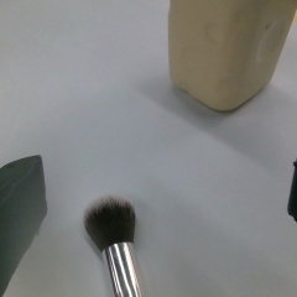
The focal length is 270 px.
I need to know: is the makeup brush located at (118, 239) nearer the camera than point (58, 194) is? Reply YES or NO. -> YES
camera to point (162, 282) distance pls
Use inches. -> about 6.5 in
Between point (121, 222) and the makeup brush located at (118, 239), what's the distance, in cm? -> about 1.1 cm
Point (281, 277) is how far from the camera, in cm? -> about 16.2 cm
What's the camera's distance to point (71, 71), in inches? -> about 12.4 in
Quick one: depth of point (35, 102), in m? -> about 0.283 m
